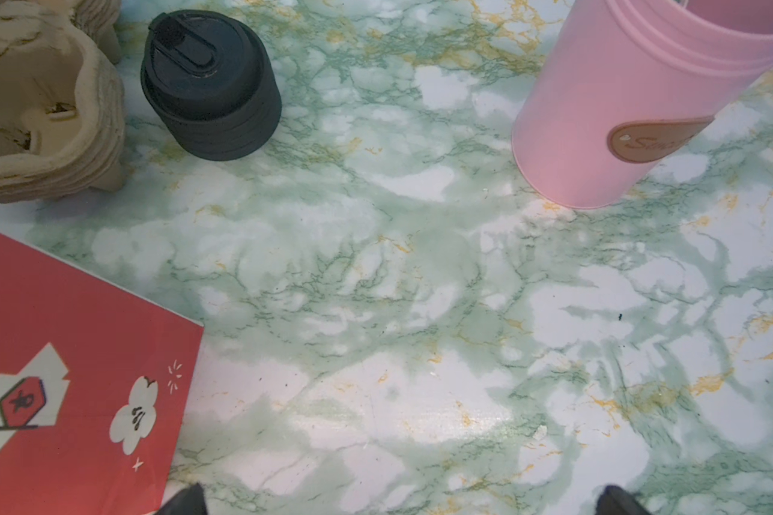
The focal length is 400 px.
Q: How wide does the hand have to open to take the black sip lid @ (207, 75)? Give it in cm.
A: I'd put it at 8.6 cm.
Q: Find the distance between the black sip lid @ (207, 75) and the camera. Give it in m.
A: Roughly 0.270 m.
